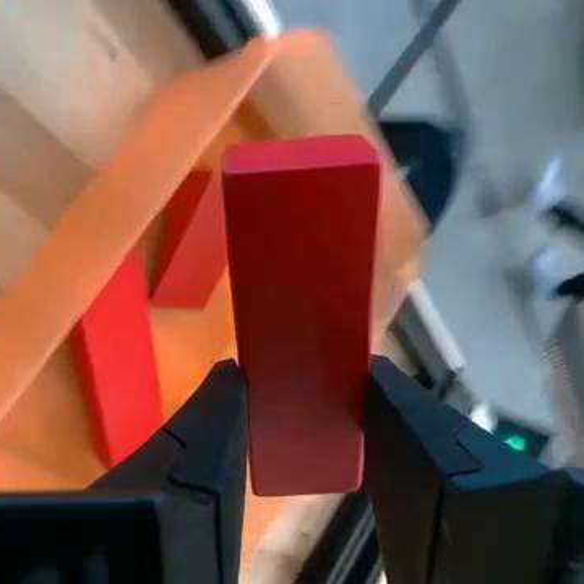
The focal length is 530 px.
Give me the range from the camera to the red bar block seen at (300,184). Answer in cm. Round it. I'd say 8 cm.
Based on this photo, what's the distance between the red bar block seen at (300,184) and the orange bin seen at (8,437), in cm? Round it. Estimated: 18 cm.
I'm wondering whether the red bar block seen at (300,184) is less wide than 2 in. Yes.
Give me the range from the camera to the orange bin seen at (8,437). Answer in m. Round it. Its depth is about 0.20 m.
